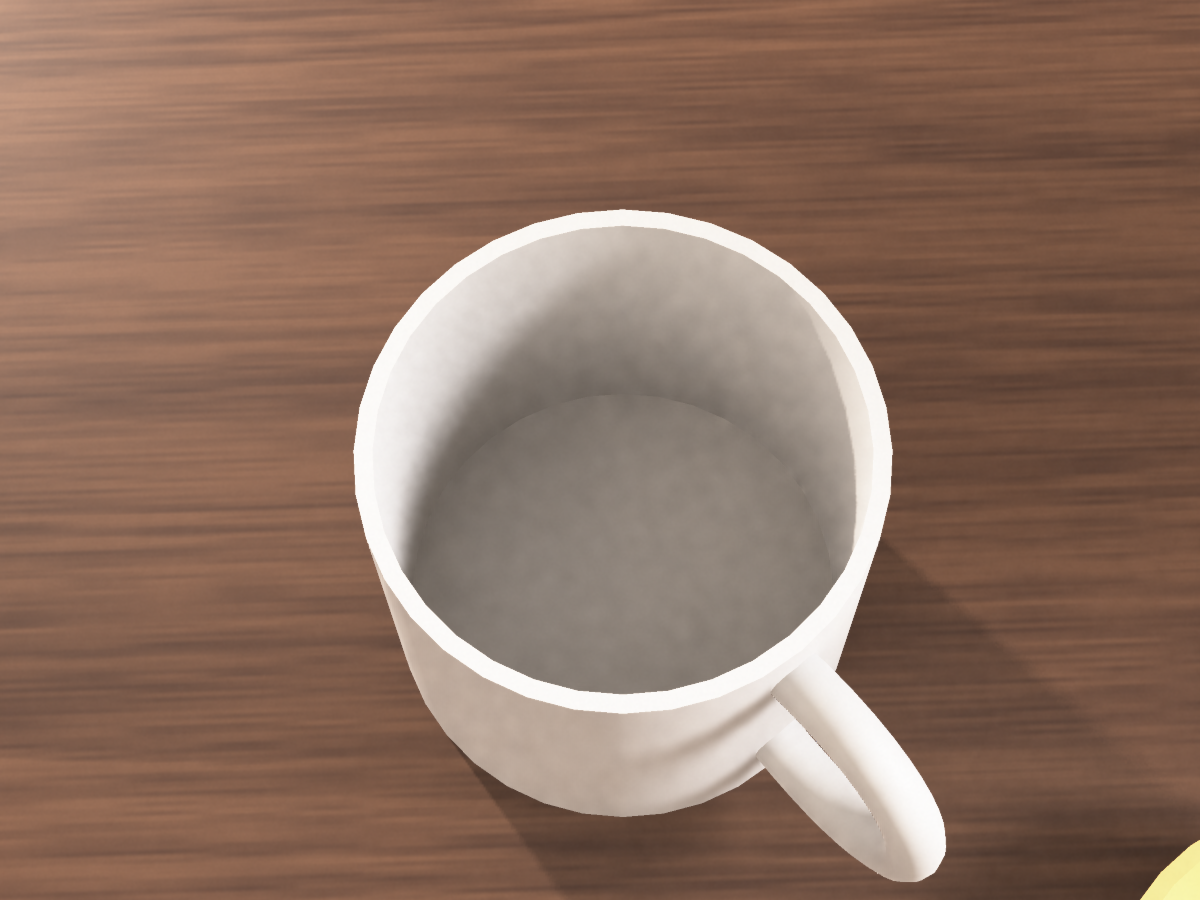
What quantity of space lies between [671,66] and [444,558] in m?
0.120

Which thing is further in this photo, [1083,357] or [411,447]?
[1083,357]

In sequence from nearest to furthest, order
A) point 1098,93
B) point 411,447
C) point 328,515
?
point 411,447 → point 328,515 → point 1098,93

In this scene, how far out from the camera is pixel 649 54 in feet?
1.557

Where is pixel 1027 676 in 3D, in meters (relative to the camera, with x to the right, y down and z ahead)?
(0.081, 0.043, 0.425)

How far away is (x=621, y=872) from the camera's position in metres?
0.413

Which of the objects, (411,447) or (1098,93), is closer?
(411,447)

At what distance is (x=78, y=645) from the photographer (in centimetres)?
42.9

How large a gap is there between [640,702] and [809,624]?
29mm

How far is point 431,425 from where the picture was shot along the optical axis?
0.405 m

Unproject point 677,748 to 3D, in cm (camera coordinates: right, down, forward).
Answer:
(1.3, 4.9, 37.0)

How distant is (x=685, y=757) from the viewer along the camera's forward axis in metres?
0.377

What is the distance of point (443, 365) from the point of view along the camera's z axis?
1.283 ft

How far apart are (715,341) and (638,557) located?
0.048 metres

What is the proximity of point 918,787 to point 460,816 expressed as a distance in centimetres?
10.0

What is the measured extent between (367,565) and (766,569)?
0.077 metres

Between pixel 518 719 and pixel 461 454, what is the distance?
84 mm

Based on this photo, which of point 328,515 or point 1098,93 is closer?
point 328,515

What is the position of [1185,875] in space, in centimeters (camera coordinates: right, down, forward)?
(10.2, 7.4, 38.8)

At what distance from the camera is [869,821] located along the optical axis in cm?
38.5

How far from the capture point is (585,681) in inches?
16.59

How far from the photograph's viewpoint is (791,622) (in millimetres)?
425

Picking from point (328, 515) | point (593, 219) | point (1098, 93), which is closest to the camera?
point (593, 219)
